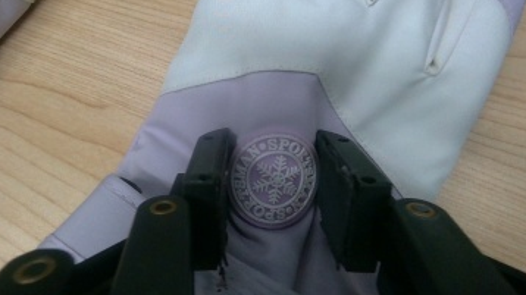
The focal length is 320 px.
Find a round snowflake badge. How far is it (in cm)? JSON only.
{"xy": [275, 179], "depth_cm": 9.1}
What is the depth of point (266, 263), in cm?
8.7
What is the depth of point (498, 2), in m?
0.116
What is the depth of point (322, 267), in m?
0.090
